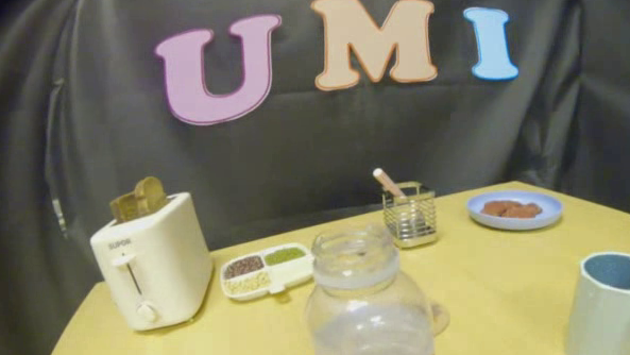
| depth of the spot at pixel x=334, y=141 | 885 millimetres |
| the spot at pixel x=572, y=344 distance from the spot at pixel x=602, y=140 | 1034 millimetres |
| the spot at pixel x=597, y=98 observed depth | 871 millimetres |
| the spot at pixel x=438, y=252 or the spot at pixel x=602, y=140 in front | the spot at pixel x=438, y=252 |
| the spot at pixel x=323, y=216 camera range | 906 millimetres |
